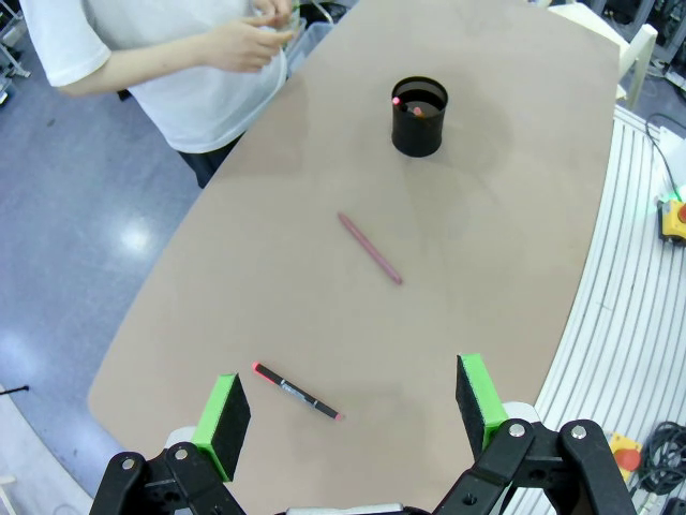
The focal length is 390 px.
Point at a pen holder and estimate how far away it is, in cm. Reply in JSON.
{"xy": [418, 97], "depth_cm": 55.0}
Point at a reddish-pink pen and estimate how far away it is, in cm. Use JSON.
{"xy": [344, 219], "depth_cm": 57.8}
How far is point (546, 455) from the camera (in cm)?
9.3
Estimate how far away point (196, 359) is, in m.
0.538
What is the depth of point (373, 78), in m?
0.665
